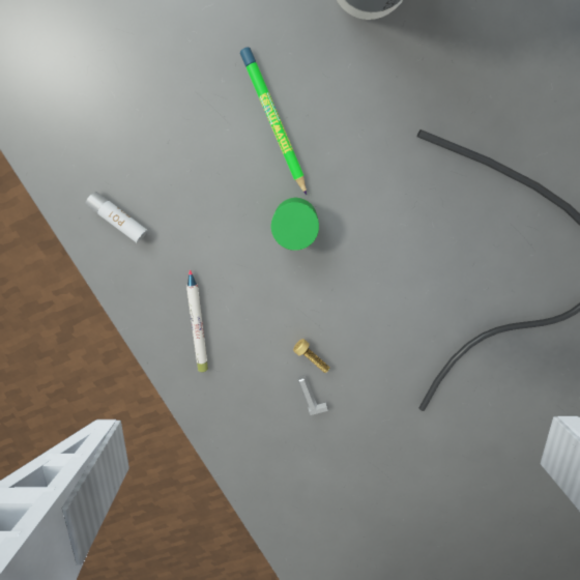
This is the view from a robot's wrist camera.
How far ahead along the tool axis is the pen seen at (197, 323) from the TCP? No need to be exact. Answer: 0.25 metres
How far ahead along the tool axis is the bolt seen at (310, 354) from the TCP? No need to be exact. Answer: 0.24 metres
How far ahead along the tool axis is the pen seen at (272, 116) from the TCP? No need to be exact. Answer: 0.24 metres
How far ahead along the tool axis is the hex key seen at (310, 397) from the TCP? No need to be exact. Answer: 0.25 metres
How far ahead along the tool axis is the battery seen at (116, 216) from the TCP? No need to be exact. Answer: 0.25 metres
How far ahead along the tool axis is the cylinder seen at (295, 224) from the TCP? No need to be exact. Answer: 0.22 metres
